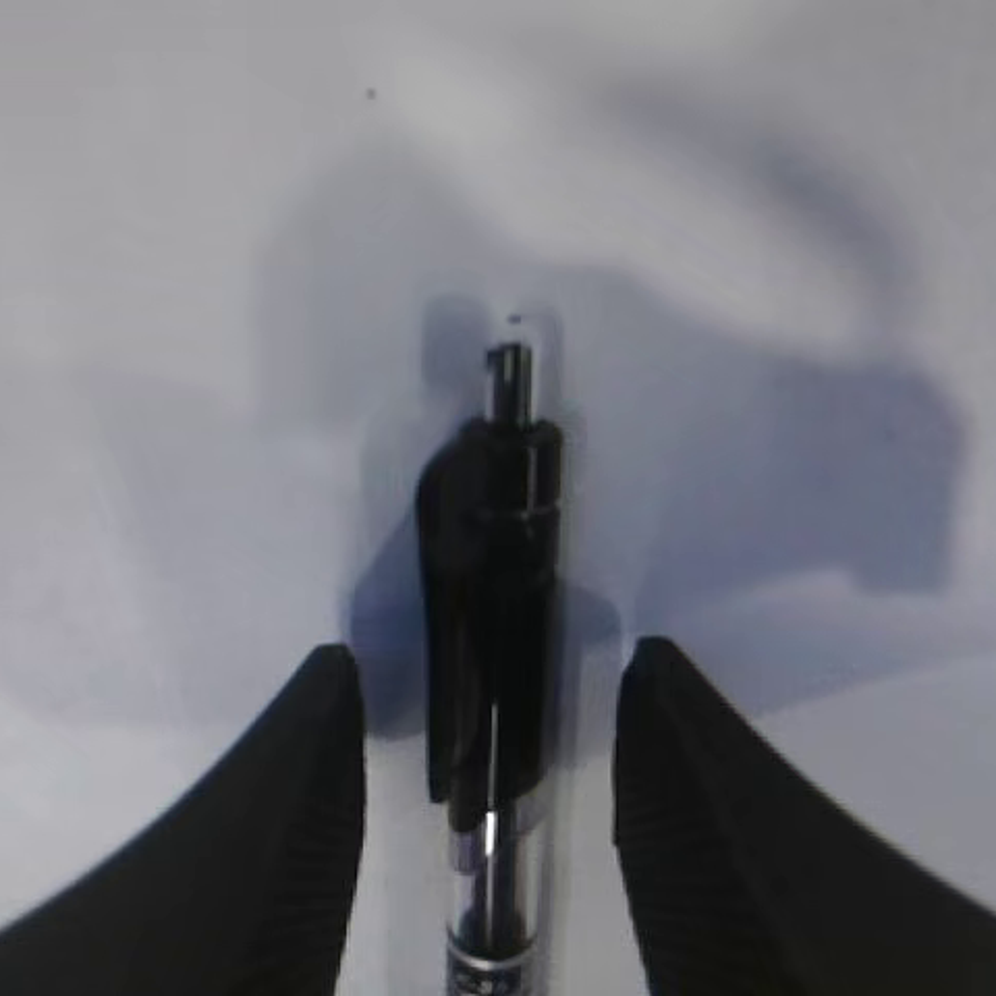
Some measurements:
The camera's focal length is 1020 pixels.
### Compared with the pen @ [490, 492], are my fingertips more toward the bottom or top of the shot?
bottom

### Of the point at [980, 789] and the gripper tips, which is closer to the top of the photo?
the gripper tips

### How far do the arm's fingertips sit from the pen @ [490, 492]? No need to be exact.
26 mm

